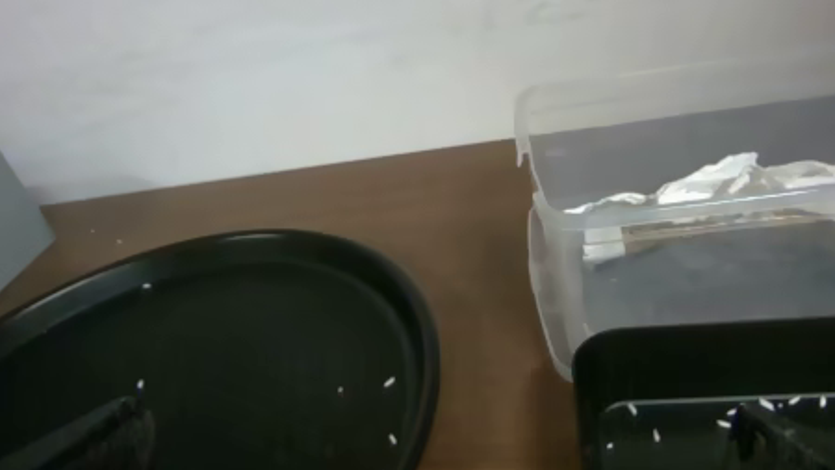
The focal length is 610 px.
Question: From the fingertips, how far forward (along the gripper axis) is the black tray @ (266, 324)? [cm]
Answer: 26.7 cm

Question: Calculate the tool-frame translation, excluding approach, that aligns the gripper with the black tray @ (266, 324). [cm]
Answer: left by 11.7 cm, then down by 16.8 cm

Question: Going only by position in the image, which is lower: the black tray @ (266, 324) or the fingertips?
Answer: the fingertips

